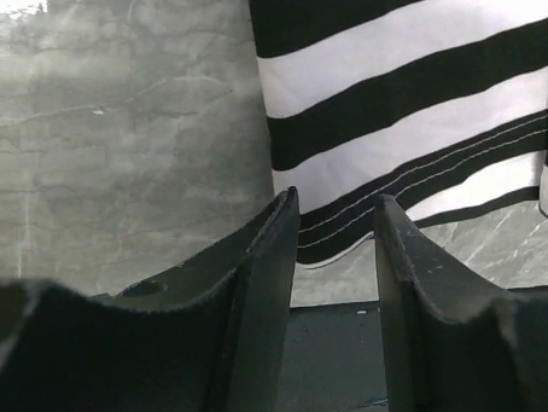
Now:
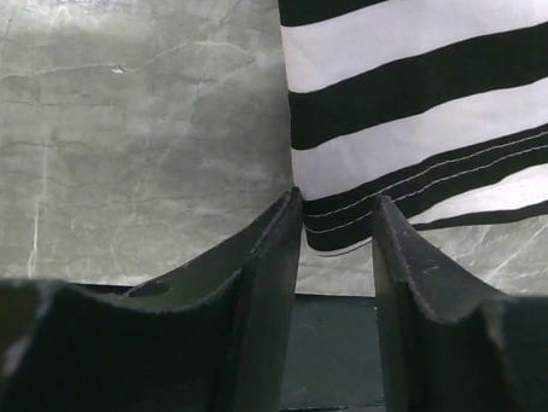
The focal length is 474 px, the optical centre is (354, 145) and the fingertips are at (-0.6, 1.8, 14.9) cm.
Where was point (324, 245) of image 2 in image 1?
[308, 259]
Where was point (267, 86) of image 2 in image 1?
[245, 114]
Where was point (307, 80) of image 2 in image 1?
[285, 106]
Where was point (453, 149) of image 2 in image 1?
[420, 156]
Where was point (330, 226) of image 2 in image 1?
[313, 240]
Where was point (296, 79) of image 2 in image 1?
[275, 106]
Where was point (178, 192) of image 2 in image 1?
[163, 223]
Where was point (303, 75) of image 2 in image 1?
[282, 102]
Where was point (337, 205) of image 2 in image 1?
[319, 219]
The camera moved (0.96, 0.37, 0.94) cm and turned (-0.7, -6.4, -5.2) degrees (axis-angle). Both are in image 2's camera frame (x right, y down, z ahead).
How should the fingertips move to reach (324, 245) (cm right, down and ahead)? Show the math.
In image 1: (308, 259)
Lens distortion: small
Without the rotation = (308, 259) rotated by (0.7, 6.4, 5.2) degrees = (351, 250)
Parallax in x = 351 - 324 = 27 px
Pixels from centre = 351 - 354 = -3 px
Depth = (focal length × move right - pixels from centre × move ahead) / parallax = (474 × 0.96 - (-3) × 0.94) / 27 = (455.04 - (-2.82)) / 27 = 457.86 / 27 = 17.0 cm
Right of the camera = (x - centre x) × depth / focal length = (324 - 354) × 17.0 / 474 = -1.1 cm
Down from the camera = (y - centre y) × depth / focal length = (245 - 145) × 17.0 / 474 = 3.6 cm
From the fingertips = (right, down, depth) - fingertips = (-1.1, 3.6, 17.0) - (-0.6, 1.8, 14.9) = (-0.5, 1.8, 2.1) cm
Between the fingers? no
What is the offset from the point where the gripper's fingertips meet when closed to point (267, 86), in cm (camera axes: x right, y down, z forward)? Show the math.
In image 1: (245, 114)
Lens distortion: small
Without the rotation = (245, 114) rotated by (0.7, 6.4, 5.2) degrees = (303, 102)
Parallax in x = 303 - 267 = 36 px
Pixels from centre = 303 - 354 = -51 px
Depth = (focal length × move right - pixels from centre × move ahead) / parallax = (474 × 0.96 - (-51) × 0.94) / 36 = (455.04 - (-47.94)) / 36 = 502.98 / 36 = 14.0 cm
Right of the camera = (x - centre x) × depth / focal length = (267 - 354) × 14.0 / 474 = -2.6 cm
Down from the camera = (y - centre y) × depth / focal length = (86 - 145) × 14.0 / 474 = -1.7 cm
From the fingertips = (right, down, depth) - fingertips = (-2.6, -1.7, 14.0) - (-0.6, 1.8, 14.9) = (-2.0, -3.5, -0.9) cm
Between the fingers? no
